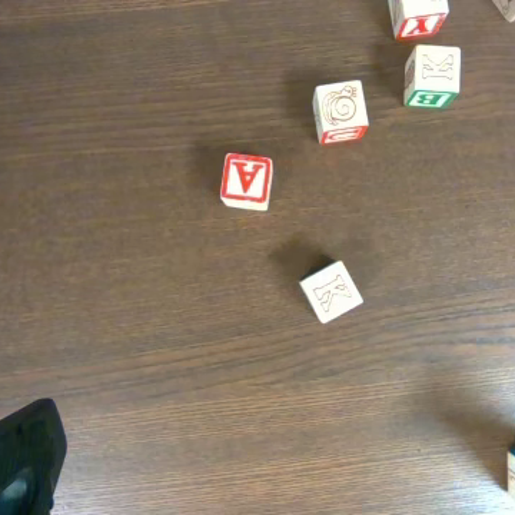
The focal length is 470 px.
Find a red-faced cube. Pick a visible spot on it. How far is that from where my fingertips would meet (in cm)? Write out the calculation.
Where the fingertips would meet: at (289, 423), depth ≈ 9.5 cm
Red-faced cube: at (246, 170), depth ≈ 29.7 cm
Ahead = object depth - fingertip depth = 29.7 - 9.5 = 20.2 cm
Right of the fingertips ≈ -2.9 cm
Down from the fingertips ≈ -9.0 cm
Total distance = √(ahead² + right² + down²) = √(20.2² + (-2.9)² + (-9.0)²) = 22.3 cm
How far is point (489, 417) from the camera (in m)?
0.323
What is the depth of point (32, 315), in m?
0.318
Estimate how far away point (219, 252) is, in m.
0.325
